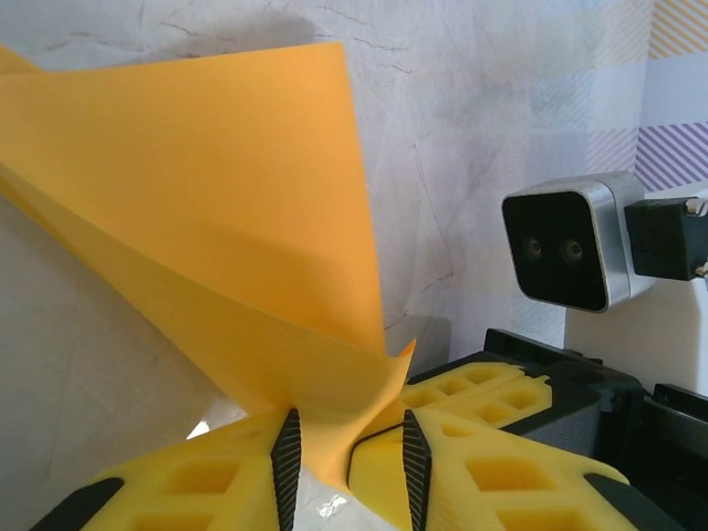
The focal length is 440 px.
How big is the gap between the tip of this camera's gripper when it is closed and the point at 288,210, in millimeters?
50

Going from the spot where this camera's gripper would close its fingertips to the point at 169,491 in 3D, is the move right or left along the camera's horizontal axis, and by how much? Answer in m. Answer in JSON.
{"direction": "left", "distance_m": 0.027}

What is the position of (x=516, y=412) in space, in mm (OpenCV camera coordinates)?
(48, 41, 122)

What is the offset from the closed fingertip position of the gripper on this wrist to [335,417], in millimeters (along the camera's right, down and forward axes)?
(-4, 0, 8)

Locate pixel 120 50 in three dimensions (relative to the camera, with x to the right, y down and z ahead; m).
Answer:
(-0.039, -0.037, 0.074)

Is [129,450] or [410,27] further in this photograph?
[410,27]

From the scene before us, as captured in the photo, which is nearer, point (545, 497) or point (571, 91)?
point (545, 497)

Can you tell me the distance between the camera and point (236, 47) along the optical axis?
9.1 centimetres

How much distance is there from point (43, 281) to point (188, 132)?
3.5 centimetres

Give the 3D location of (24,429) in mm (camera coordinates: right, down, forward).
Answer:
(-52, 26, 69)

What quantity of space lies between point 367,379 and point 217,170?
54 mm

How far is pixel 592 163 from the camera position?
1.162 feet

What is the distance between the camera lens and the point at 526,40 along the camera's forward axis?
216 mm

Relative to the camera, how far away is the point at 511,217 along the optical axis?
15.9cm

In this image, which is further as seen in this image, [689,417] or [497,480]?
[689,417]

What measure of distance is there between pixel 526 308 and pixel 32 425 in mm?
248

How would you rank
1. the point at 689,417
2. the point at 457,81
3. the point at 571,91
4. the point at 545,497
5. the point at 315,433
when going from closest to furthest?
the point at 545,497, the point at 315,433, the point at 689,417, the point at 457,81, the point at 571,91

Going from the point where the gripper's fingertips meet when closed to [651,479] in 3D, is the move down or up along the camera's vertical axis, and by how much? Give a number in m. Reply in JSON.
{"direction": "down", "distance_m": 0.028}

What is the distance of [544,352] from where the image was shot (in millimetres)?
161

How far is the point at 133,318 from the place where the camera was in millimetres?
81

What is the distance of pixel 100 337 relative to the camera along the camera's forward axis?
7.7 centimetres

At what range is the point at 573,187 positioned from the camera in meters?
0.133

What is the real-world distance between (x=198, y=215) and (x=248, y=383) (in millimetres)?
35

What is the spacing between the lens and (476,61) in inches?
6.95

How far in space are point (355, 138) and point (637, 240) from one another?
0.292 ft

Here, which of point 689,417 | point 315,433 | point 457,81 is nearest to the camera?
point 315,433

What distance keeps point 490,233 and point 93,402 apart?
0.583 feet
